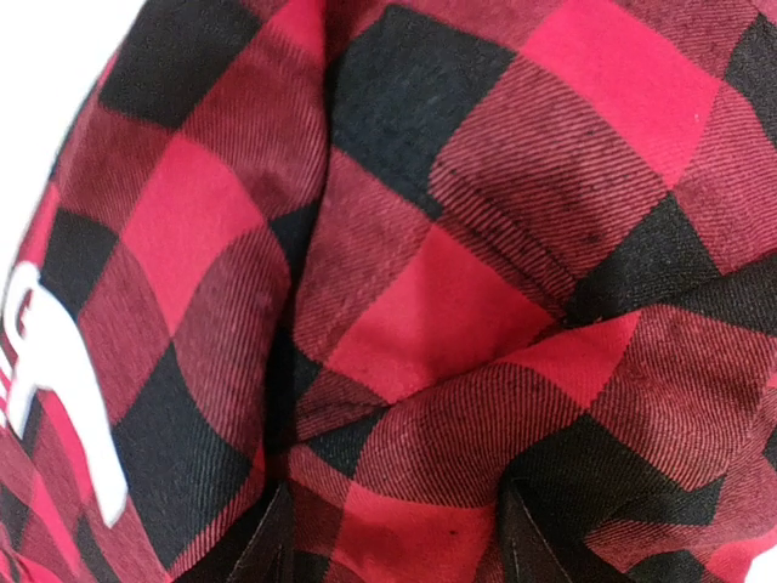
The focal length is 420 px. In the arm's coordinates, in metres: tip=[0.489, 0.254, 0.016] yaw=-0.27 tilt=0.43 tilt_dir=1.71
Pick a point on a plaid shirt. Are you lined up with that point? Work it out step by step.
Plaid shirt: pixel (386, 258)
Spot straight below the gripper: (395, 503)
Gap right in the image ≈ 0.000 m
Gap up in the image ≈ 0.059 m
Image right, in the arm's axes = (cos(yaw), sin(yaw)) = (cos(-0.27), sin(-0.27)) = (0.964, -0.267)
Image up, in the arm's axes = (-sin(yaw), cos(yaw)) = (0.267, 0.964)
Move = gap right · image right + gap up · image up = 0.000 · (0.964, -0.267) + 0.059 · (0.267, 0.964) = (0.016, 0.057) m
New position = tip + move = (0.489, 0.254) + (0.016, 0.057) = (0.505, 0.311) m
Length of the move = √(0.016² + 0.057²) = 0.059 m
Lined up (within 0.02 m)? 0.059 ≥ 0.02, so no
